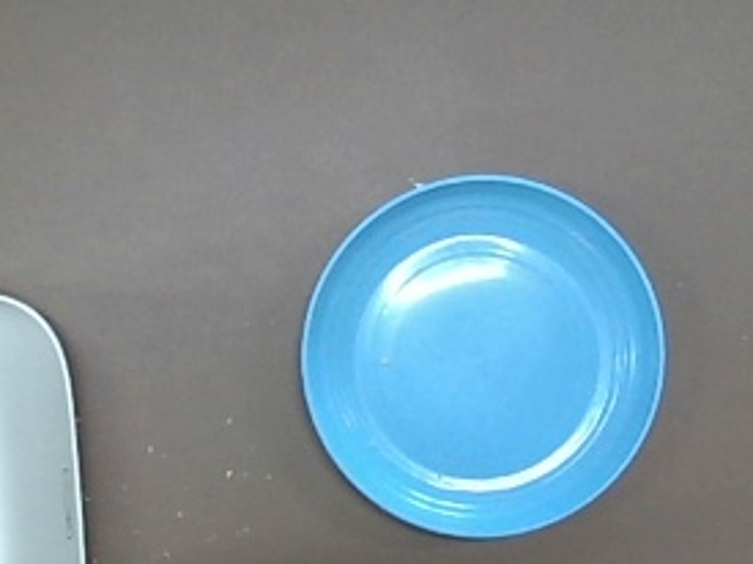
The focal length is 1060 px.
The answer for where the white toaster is vertically in the image relative to the blue plate at pixel (483, 357) is down.
The blue plate at pixel (483, 357), when compared with the white toaster in the photo, sits on the right.
